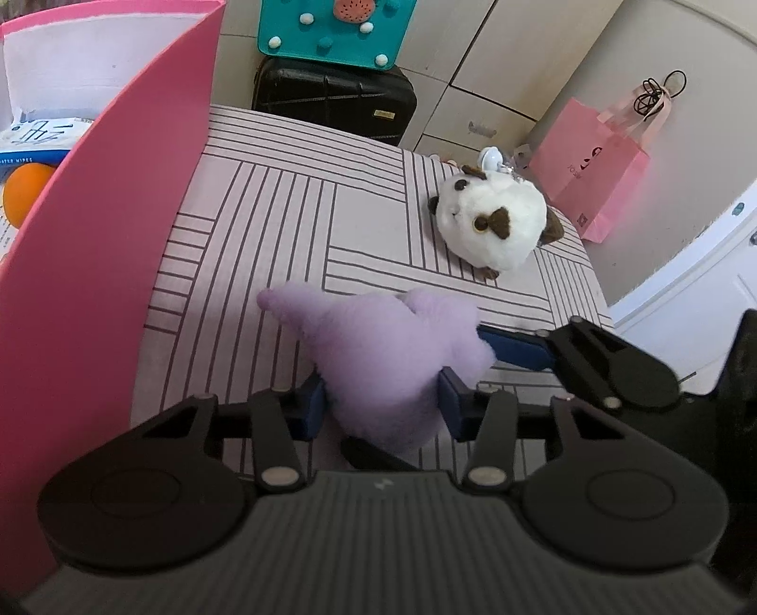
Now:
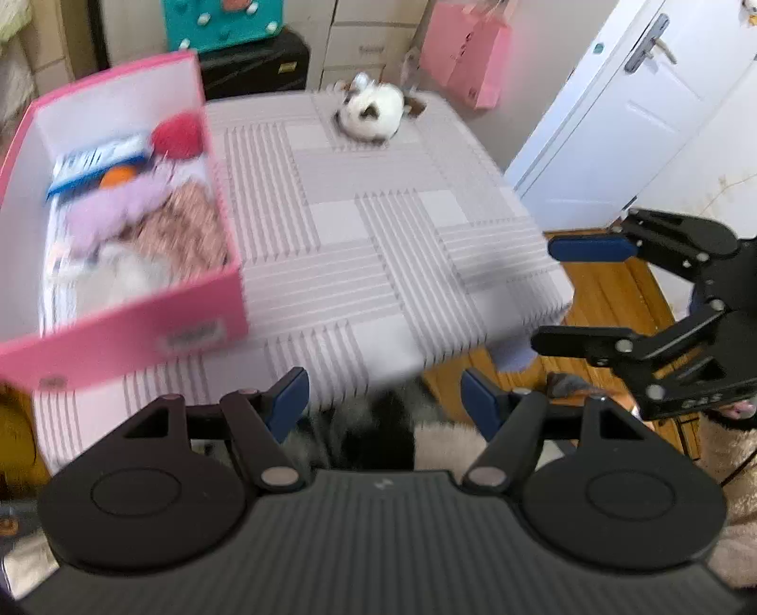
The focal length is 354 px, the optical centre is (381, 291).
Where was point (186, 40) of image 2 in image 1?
[277, 38]
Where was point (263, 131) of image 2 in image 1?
[302, 185]
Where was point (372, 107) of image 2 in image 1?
[503, 212]
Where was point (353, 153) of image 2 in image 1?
[441, 278]
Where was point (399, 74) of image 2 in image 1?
hidden
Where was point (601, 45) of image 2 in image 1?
[741, 206]
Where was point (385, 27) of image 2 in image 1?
[504, 110]
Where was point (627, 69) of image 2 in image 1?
[753, 240]
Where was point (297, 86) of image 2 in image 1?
[388, 141]
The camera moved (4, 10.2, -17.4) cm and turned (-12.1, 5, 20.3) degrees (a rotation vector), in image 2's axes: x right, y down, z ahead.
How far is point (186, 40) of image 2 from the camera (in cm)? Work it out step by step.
Same point in image 1: (277, 38)
Lens distortion: too large to triangulate
Depth by eye ~ 58.7 cm
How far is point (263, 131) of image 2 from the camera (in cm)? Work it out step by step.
Same point in image 1: (302, 185)
Lens distortion: too large to triangulate
Depth by eye ~ 38.3 cm
